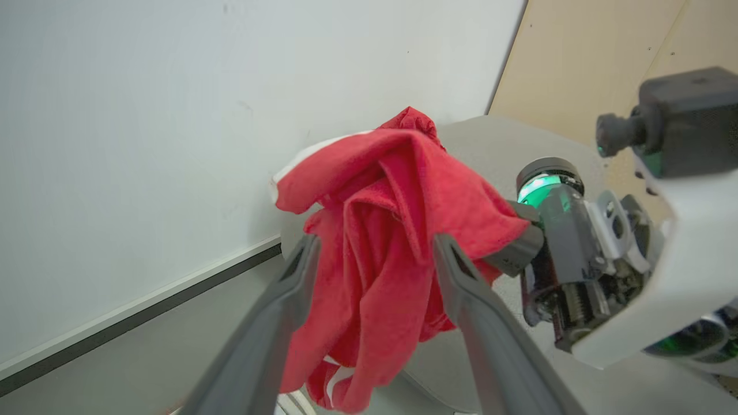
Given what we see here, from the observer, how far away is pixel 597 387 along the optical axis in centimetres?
67.3

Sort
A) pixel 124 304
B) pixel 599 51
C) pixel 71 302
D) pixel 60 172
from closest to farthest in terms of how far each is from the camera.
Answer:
pixel 60 172, pixel 71 302, pixel 124 304, pixel 599 51

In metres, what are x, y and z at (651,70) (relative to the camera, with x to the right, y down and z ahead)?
(1.177, -0.632, 1.107)

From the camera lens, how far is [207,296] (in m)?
0.699

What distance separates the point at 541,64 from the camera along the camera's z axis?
4.282 feet

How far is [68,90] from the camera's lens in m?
0.363

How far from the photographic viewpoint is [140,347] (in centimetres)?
57.4

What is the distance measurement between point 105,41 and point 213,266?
48.3 cm

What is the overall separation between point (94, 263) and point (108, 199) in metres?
0.127

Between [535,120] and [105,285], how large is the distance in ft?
5.726

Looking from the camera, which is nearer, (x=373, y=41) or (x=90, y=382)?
(x=90, y=382)

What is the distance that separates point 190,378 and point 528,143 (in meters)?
1.048

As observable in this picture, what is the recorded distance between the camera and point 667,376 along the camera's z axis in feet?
2.325

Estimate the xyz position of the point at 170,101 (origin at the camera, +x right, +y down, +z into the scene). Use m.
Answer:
(-0.338, -0.203, 0.465)

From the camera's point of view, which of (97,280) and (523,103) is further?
(523,103)

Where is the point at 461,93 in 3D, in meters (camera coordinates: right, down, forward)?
(0.417, -0.583, 1.269)

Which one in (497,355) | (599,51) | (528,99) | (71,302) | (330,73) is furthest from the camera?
(528,99)

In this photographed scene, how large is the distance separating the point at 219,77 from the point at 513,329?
61.1 cm

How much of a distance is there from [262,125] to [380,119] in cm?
42.0

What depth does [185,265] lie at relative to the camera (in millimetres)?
633

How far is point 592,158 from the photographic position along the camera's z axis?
0.873 meters

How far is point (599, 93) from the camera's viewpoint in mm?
1239

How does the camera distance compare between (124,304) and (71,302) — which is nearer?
(71,302)
